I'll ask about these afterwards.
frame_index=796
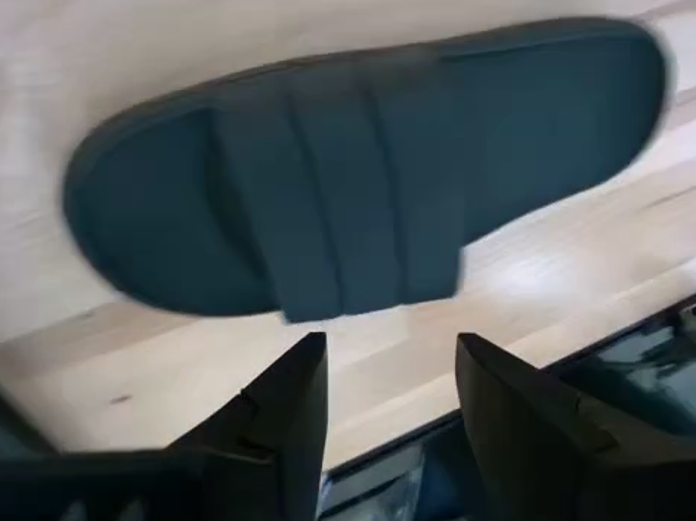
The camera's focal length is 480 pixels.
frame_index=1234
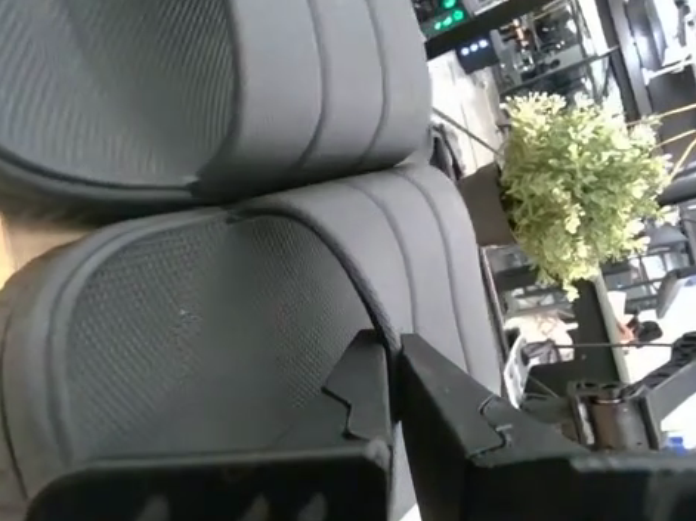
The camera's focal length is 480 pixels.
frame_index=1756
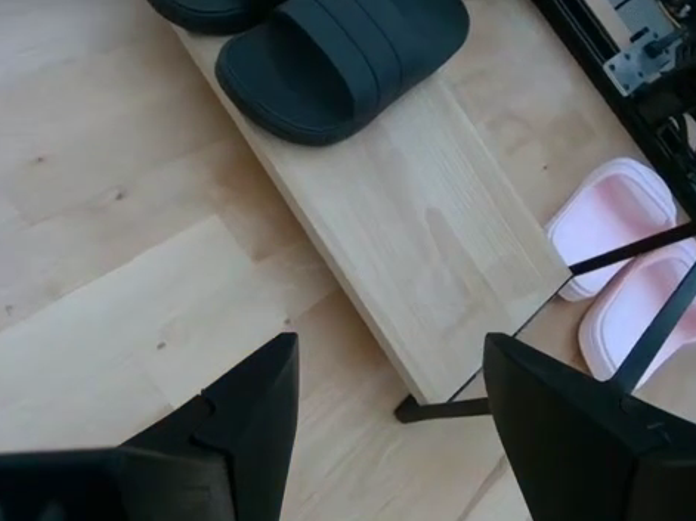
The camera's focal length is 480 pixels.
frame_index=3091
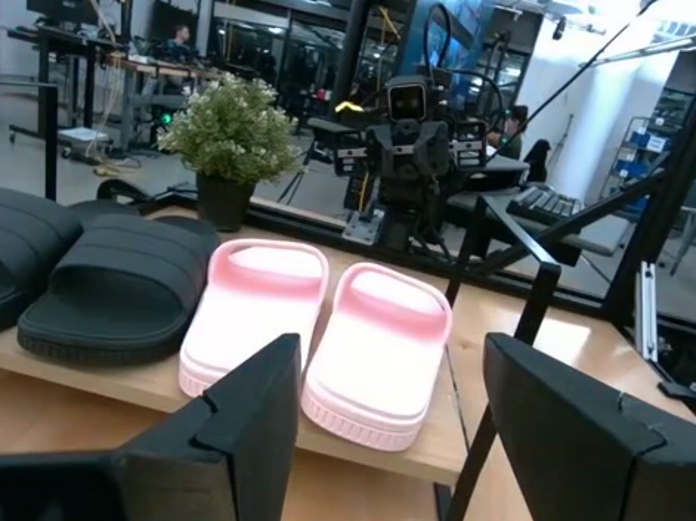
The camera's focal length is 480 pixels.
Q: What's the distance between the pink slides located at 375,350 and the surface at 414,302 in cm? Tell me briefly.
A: approx 7.1 cm
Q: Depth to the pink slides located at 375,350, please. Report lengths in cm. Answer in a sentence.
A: It's roughly 36.1 cm from the lens.
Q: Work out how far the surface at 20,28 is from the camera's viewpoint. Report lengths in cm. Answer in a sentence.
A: I'd estimate 359.2 cm.
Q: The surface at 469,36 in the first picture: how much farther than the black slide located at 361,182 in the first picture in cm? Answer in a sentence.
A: That's about 3.2 cm.
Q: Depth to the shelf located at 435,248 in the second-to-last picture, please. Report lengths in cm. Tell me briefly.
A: 35.2 cm from the camera.
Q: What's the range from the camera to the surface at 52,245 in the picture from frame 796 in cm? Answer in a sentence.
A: The surface at 52,245 in the picture from frame 796 sits about 18.2 cm away.
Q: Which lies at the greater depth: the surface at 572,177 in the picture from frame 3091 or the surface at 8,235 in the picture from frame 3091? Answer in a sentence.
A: The more distant is the surface at 572,177 in the picture from frame 3091.
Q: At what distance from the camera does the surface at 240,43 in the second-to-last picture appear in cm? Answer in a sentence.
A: It's 31.4 cm away.
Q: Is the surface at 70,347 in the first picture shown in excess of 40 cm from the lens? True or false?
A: False
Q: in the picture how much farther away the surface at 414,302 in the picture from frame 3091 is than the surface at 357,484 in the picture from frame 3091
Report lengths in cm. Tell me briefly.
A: Approximately 9.7 cm.
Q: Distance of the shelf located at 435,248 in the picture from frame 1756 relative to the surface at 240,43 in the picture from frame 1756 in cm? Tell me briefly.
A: Around 19.3 cm, point to point.
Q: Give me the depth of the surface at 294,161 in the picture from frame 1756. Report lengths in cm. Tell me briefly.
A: Roughly 32.5 cm from the viewpoint.
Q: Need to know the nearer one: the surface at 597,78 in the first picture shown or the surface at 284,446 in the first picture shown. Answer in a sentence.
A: I'd say the surface at 284,446 in the first picture shown.
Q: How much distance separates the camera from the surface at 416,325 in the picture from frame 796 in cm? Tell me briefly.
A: Around 28.5 cm.
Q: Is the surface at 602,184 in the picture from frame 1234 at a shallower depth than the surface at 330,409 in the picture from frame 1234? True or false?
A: False
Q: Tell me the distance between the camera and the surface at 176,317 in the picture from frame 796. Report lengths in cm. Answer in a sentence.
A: It's roughly 22.1 cm from the lens.
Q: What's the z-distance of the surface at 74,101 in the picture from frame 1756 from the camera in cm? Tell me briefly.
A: About 32.5 cm from the camera.
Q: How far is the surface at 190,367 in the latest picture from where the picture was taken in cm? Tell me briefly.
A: Approximately 27.8 cm.
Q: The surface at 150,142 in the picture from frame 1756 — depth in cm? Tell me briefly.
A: Close to 34.0 cm.
